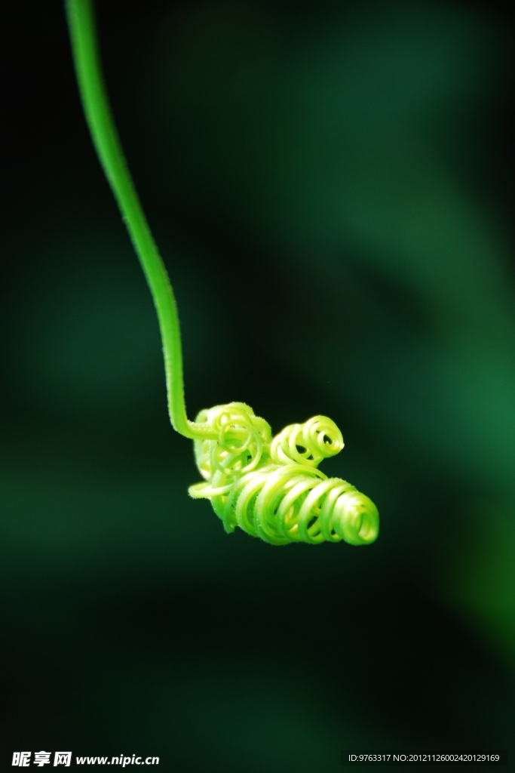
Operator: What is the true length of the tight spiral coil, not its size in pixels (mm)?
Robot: ~26 mm.
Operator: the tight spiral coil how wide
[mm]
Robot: ~17 mm.
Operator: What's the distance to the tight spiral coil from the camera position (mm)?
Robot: ~117 mm.
